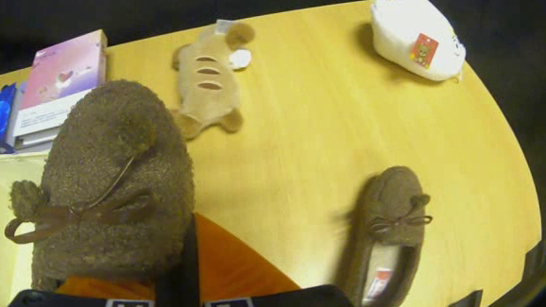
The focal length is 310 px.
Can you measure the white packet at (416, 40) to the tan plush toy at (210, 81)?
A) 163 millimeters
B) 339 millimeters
B) 339 millimeters
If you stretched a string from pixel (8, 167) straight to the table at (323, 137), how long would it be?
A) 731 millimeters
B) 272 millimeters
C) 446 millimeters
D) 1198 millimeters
C) 446 millimeters
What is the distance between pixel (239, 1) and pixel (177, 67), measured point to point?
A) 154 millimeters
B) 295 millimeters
B) 295 millimeters
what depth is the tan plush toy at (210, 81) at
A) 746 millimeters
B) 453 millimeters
B) 453 millimeters
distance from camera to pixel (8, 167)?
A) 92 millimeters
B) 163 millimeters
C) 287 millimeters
C) 287 millimeters
